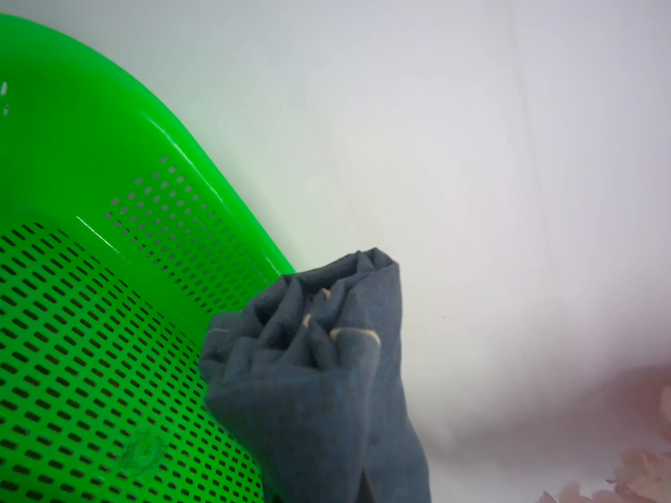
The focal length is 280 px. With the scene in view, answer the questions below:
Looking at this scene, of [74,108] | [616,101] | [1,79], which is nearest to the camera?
[1,79]

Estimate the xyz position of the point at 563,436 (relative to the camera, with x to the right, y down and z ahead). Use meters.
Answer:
(0.281, 0.215, 0.357)

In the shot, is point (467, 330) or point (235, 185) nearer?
point (235, 185)

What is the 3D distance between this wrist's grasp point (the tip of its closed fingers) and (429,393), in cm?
29.2

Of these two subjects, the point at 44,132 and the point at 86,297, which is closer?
the point at 44,132

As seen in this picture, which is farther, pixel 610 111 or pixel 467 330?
pixel 467 330

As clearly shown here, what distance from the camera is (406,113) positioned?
0.596 feet

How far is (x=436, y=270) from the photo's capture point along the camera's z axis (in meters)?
0.244

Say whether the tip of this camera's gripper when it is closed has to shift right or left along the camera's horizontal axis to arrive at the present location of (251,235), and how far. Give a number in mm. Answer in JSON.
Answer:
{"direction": "left", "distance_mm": 55}

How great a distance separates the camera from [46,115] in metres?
0.146

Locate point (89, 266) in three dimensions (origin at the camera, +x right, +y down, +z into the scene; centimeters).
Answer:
(-17.4, 1.0, 18.8)

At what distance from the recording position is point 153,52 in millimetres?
167

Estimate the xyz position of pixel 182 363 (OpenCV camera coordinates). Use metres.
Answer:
(-0.128, 0.087, 0.224)

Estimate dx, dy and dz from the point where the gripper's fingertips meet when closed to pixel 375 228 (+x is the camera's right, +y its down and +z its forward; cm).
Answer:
(3.6, -7.0, 13.4)

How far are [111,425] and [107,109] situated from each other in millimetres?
181

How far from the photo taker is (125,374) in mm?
184

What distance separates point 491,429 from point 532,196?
0.984ft

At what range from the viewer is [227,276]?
21.8cm

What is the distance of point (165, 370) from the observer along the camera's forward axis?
210mm

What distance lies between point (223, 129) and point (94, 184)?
0.297ft

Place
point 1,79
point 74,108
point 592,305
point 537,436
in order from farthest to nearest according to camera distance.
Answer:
point 537,436, point 592,305, point 74,108, point 1,79

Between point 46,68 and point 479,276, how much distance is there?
0.985ft

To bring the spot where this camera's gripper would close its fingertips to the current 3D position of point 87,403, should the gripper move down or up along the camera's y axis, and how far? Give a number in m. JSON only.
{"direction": "down", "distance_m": 0.033}

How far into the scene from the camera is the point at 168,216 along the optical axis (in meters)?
0.193

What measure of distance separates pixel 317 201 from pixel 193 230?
93 millimetres

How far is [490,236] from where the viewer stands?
8.73 inches

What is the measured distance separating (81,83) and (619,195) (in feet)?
1.079
